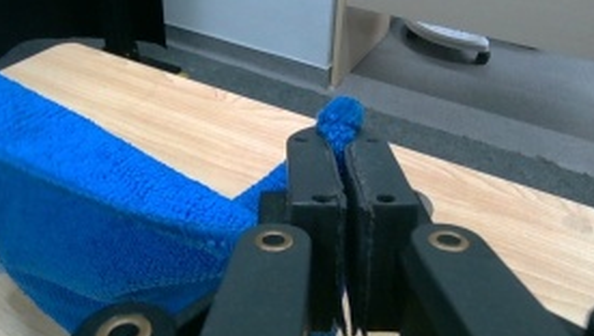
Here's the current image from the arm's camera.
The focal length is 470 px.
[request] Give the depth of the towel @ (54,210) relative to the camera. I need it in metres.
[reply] 0.130
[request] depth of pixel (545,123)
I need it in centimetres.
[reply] 156.6
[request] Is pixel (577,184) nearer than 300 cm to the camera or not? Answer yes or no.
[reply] Yes.
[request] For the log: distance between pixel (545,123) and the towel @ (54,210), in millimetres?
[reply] 1704
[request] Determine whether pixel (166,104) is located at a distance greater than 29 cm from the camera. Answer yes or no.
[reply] Yes.
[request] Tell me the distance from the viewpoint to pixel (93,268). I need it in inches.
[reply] 5.8
